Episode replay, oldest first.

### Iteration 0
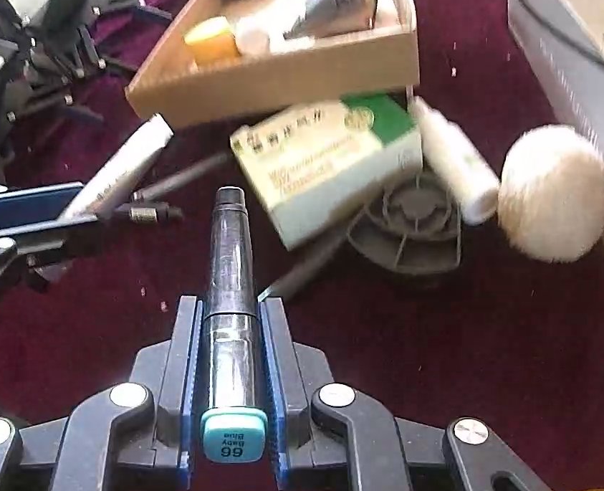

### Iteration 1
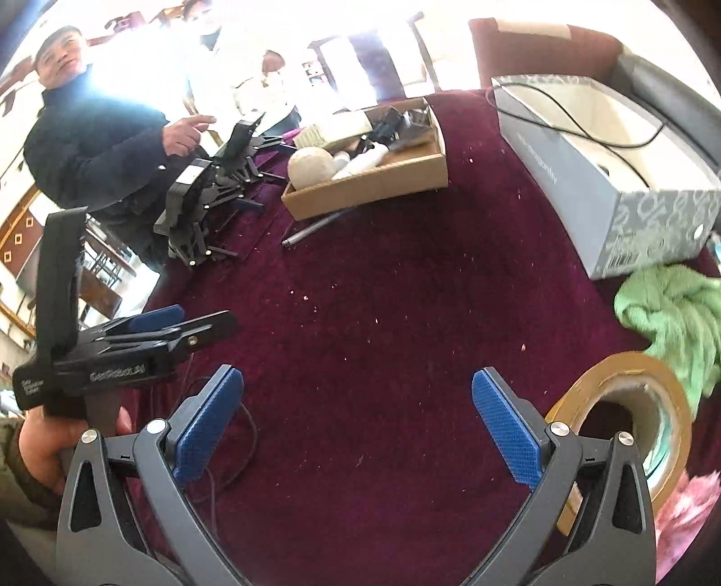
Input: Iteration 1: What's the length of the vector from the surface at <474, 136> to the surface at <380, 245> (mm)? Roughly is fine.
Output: 258
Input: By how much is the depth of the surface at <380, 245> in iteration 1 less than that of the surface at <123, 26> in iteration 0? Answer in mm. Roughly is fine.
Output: 213
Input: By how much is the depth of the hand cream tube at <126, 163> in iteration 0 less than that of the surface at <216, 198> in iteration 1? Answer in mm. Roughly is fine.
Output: 218
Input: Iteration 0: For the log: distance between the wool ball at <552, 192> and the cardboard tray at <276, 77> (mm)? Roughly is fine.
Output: 178
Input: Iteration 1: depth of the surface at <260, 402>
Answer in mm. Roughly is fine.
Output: 233
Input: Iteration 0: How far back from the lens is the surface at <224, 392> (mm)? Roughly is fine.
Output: 89
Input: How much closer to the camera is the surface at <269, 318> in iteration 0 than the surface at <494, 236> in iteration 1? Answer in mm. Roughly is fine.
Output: 133
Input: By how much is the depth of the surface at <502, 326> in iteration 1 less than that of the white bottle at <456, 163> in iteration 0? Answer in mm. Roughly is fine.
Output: 53
